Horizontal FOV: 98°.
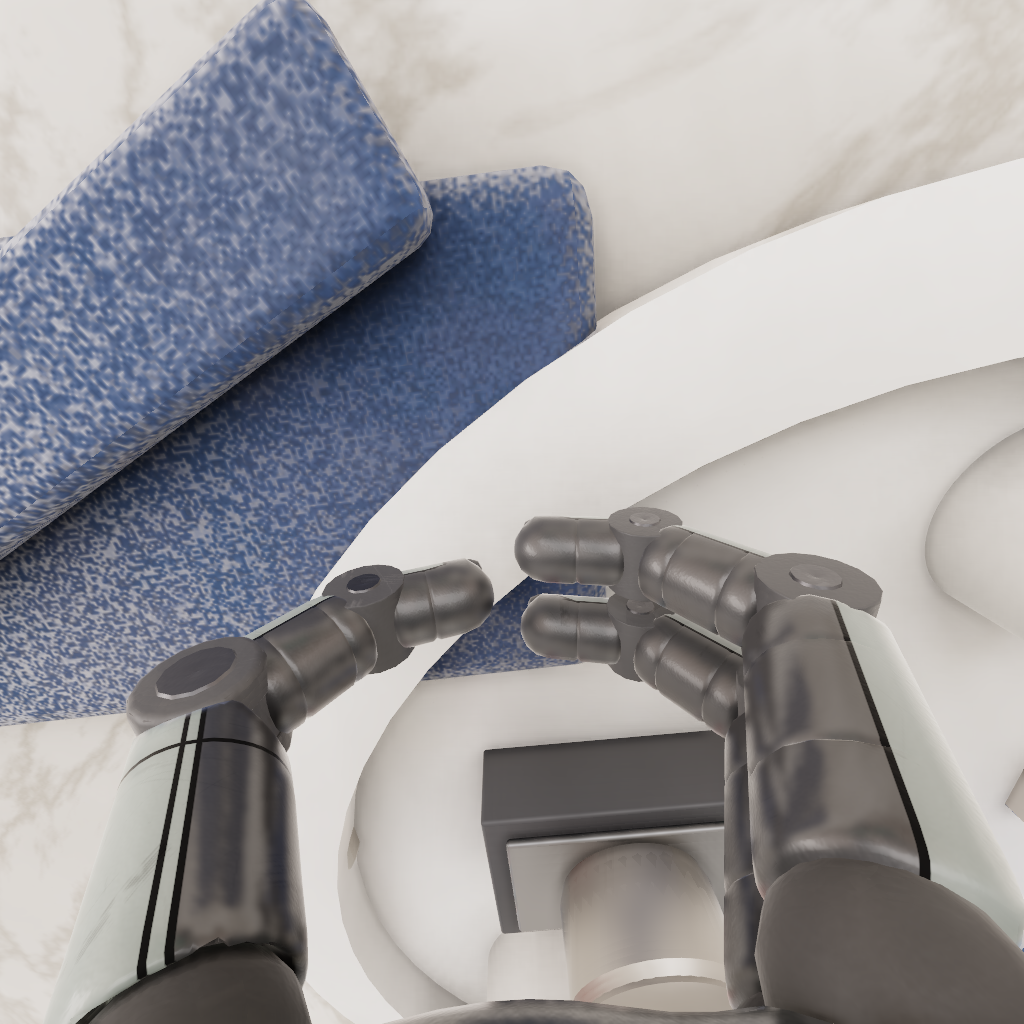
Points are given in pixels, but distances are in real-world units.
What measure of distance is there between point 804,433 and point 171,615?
0.245m

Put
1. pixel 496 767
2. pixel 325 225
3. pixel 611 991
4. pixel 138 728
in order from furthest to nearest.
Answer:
pixel 496 767, pixel 611 991, pixel 325 225, pixel 138 728

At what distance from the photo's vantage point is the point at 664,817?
0.191 m

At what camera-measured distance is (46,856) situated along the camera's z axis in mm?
270

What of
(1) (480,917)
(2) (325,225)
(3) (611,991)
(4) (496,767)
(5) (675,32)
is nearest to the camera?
(2) (325,225)

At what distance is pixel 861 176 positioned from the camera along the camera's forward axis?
0.142 metres

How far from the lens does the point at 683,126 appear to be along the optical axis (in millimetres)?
136

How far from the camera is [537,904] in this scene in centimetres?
20.8

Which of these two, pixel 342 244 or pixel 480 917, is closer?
pixel 342 244

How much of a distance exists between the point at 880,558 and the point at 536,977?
29.3cm

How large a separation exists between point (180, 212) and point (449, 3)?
98mm

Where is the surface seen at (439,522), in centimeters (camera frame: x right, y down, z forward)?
(-2.4, 0.4, 14.7)

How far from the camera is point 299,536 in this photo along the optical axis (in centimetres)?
15.5

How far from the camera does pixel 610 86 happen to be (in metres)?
0.132

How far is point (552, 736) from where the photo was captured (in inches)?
8.67

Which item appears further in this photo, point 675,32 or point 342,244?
point 675,32

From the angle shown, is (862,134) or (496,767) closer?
(862,134)

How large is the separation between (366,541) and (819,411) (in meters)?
0.149

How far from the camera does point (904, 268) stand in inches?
4.72

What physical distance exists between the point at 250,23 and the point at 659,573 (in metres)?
0.135

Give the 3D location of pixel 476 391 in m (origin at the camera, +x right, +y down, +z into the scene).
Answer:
(-0.011, -0.037, 0.137)

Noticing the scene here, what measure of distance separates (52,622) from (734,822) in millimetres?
230

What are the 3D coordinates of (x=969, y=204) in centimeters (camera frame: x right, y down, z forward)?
(12.2, -8.2, 11.8)
